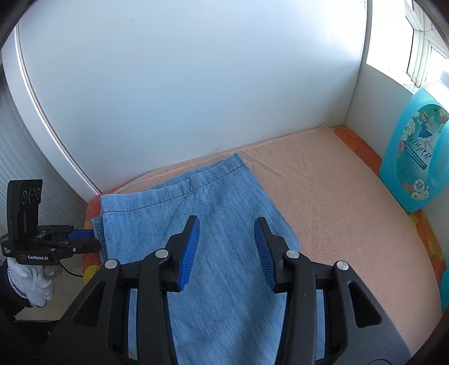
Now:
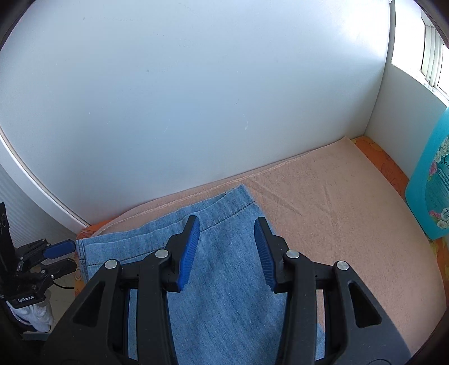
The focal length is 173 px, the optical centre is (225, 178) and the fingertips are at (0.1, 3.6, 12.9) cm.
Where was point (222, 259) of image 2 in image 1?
[221, 204]
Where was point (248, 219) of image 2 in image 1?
[241, 176]
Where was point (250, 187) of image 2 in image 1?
[242, 157]
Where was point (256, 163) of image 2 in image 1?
[246, 140]
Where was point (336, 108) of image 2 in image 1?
[313, 99]
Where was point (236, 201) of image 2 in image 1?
[231, 164]
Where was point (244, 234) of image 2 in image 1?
[238, 186]
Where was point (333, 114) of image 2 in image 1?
[311, 104]
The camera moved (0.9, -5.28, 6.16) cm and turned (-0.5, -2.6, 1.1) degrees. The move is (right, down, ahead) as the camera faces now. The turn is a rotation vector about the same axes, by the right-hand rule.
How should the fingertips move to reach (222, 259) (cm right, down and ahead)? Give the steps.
In image 1: (221, 204)
Lens distortion: too large to triangulate
Estimated depth: about 16.9 cm
Right of the camera: about -0.3 cm
Down from the camera: about 8.7 cm
Offset = (right, down, depth) - fingertips = (-0.3, 8.7, 16.9) - (0.1, 3.6, 12.9) = (-0.4, 5.1, 4.0) cm
Between the fingers? no
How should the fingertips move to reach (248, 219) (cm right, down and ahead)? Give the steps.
In image 1: (241, 176)
Lens distortion: small
Corrected for the turn = (241, 176) rotated by (0.5, 2.6, -1.1) degrees = (249, 174)
Parallax in y = 174 - 219 = -45 px
Pixels from centre = 174 - 178 = -4 px
Depth = (focal length * move down - pixels from centre * move ahead) / parallax = (173 * (-5.28) - (-4) * 6.16) / (-45) = (-913.44 - (-24.64)) / (-45) = -888.8 / (-45) = 19.8 cm
Right of the camera: about 2.8 cm
Down from the camera: about 4.9 cm
Offset = (right, down, depth) - fingertips = (2.8, 4.9, 19.8) - (0.1, 3.6, 12.9) = (2.7, 1.3, 6.9) cm
Between the fingers? no
